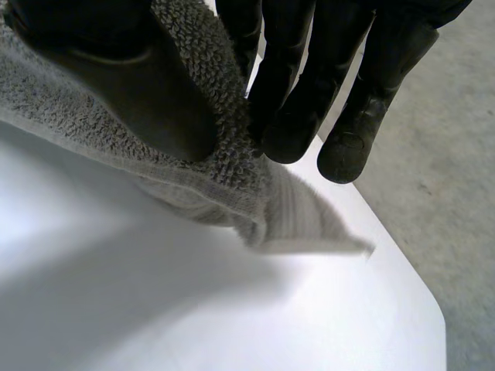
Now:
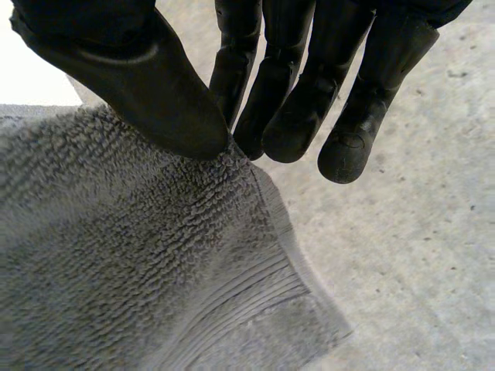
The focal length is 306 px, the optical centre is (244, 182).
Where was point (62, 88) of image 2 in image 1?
out of view
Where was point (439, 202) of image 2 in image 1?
out of view
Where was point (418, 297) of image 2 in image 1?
out of view
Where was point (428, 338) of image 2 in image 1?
out of view
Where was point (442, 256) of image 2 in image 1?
out of view
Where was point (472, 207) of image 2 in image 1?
out of view
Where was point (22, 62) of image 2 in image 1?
out of view
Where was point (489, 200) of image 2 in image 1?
out of view
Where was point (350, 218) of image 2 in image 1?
[474, 42]
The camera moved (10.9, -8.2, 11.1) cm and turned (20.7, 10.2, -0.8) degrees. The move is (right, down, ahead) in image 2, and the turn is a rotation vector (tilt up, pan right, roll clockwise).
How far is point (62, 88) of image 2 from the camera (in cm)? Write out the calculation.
Match in image 1: out of view, so can't triangulate
Depth by eye ~ 72.7 cm
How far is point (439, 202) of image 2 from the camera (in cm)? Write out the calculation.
Match in image 1: out of view, so can't triangulate
Depth by eye ~ 44.7 cm
